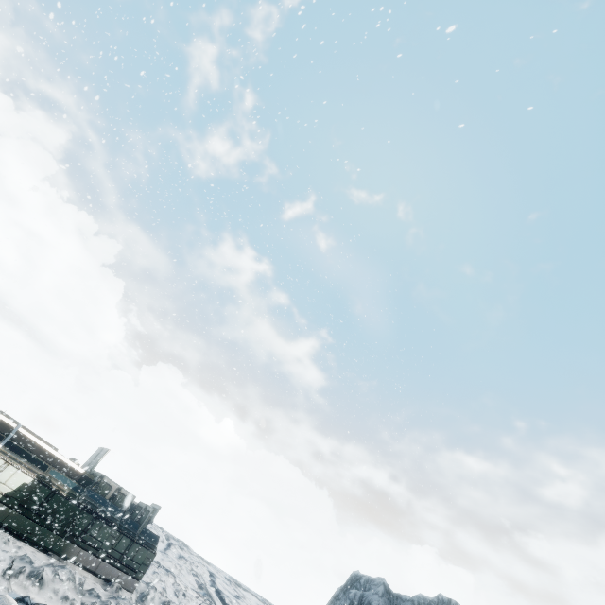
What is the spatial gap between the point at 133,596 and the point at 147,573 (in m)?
8.82

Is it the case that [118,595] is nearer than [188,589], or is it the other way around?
[118,595]

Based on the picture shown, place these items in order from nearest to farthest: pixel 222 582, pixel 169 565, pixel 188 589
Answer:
pixel 188 589
pixel 169 565
pixel 222 582

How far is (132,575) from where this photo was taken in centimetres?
2308

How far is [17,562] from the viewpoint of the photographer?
1683 centimetres

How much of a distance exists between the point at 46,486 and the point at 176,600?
60.8ft

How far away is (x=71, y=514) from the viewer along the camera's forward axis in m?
21.6

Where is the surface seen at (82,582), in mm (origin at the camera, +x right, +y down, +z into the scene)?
(-13657, 17416, 18797)

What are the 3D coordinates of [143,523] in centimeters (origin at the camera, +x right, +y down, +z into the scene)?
(-1308, 1813, 2484)

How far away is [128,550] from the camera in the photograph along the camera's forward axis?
23266 millimetres

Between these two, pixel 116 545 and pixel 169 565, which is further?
pixel 169 565

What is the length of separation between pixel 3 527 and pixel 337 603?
1234 inches

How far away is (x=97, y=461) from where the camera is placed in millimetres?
27906

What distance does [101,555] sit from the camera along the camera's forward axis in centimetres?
2212

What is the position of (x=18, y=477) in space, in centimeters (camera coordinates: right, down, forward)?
(-1899, 1172, 2022)

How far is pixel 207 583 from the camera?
134 feet

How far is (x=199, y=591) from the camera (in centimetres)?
3597

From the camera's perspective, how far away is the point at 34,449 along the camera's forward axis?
74.7 feet

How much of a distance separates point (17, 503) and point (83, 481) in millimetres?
4707

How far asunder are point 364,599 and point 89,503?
87.5 feet

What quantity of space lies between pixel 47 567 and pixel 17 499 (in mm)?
5135

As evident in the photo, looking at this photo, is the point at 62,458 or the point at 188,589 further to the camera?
the point at 188,589

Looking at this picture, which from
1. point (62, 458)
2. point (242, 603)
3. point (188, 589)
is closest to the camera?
point (62, 458)
